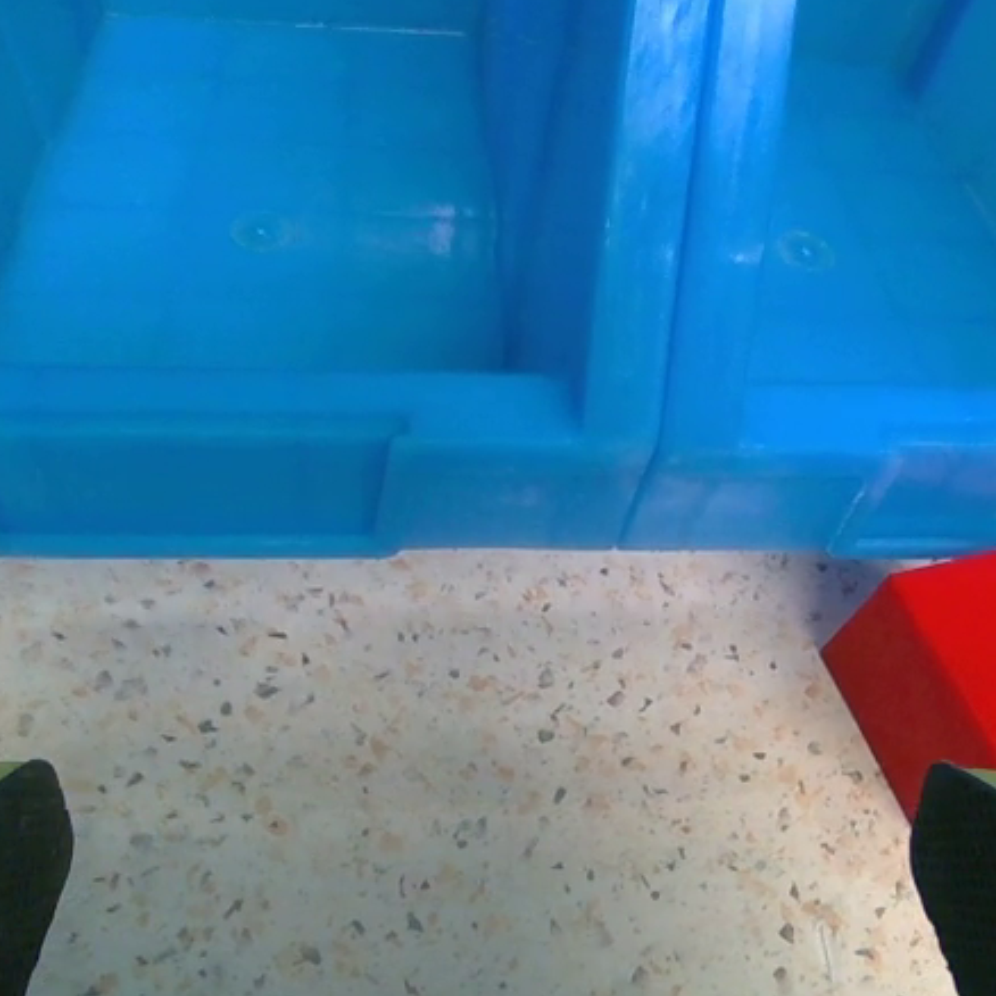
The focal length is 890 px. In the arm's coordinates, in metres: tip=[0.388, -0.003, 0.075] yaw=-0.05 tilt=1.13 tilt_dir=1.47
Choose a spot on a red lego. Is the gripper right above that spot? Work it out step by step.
Red lego: pixel (990, 669)
Spot straight below the gripper: (448, 940)
Error right in the image ≈ 0.088 m
Error up in the image ≈ 0.038 m
Image right, in the arm's axes = (cos(yaw), sin(yaw)) = (cos(-0.05), sin(-0.05)) = (0.999, -0.050)
Image up, in the arm's axes = (-sin(yaw), cos(yaw)) = (0.050, 0.999)
Move = error right × image right + error up × image up = 0.088 × (0.999, -0.050) + 0.038 × (0.050, 0.999) = (0.090, 0.034) m
Goal = tip + move = (0.388, -0.003) + (0.090, 0.034) = (0.478, 0.031) m
Length of the move = √(0.090² + 0.034²) = 0.096 m
Lined up (within 0.02 m)? 0.096 ≥ 0.02, so no
